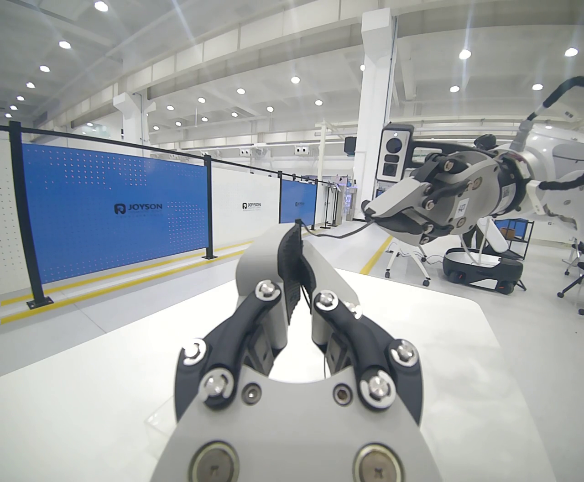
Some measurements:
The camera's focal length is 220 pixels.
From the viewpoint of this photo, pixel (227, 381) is 0.06 m away.
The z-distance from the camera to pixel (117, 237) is 1.74 m.
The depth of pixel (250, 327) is 0.08 m.
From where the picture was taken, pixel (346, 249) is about 3.18 m away.
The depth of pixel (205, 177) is 2.31 m.
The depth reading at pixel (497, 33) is 3.20 m.
